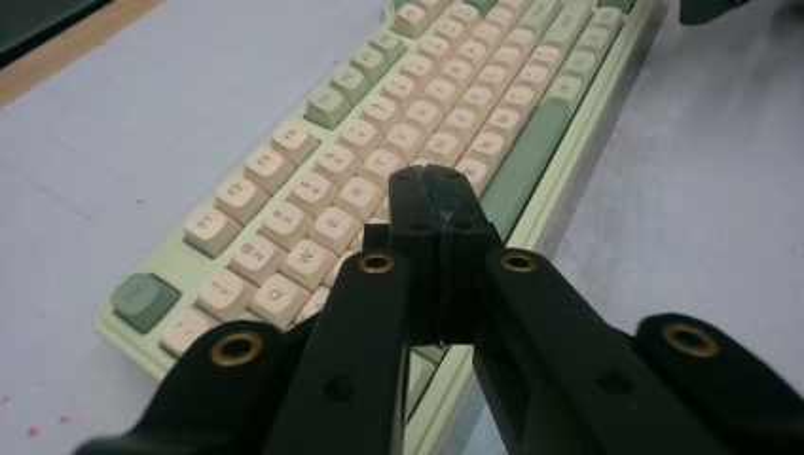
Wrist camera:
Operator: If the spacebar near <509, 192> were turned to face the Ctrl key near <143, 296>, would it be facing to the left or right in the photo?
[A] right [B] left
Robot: [B] left
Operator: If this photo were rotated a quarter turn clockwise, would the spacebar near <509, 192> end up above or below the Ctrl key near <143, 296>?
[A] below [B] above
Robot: [A] below
